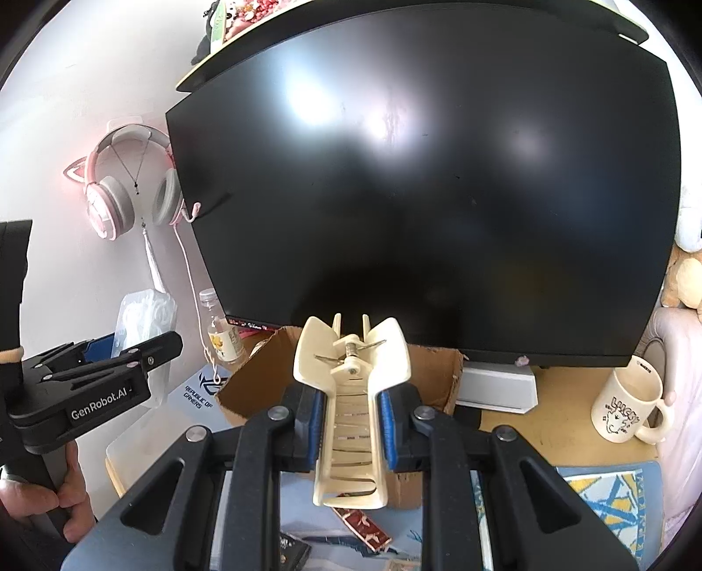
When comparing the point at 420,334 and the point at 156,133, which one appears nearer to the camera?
the point at 420,334

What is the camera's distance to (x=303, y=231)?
0.926ft

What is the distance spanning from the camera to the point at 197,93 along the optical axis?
0.23m

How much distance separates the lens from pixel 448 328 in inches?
10.87

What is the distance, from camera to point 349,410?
9.5cm

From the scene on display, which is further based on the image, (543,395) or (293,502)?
(543,395)

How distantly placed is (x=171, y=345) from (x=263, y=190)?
7.56 inches

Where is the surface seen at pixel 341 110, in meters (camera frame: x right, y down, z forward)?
(-0.007, -0.159, 0.199)

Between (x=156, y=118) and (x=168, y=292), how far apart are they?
0.33 metres

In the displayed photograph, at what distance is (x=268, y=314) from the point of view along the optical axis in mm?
379

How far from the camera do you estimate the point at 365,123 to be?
19.9 centimetres

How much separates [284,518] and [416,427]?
25.8 centimetres

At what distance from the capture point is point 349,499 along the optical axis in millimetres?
73

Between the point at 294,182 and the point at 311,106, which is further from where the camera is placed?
the point at 294,182

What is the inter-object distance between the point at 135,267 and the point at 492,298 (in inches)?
20.82

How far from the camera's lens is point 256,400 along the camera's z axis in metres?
0.31

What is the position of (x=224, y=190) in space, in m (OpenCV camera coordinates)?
(-0.155, -0.125, 0.291)

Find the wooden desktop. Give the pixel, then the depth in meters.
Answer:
(557, 422), 0.255 meters

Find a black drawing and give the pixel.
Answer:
[625,411]
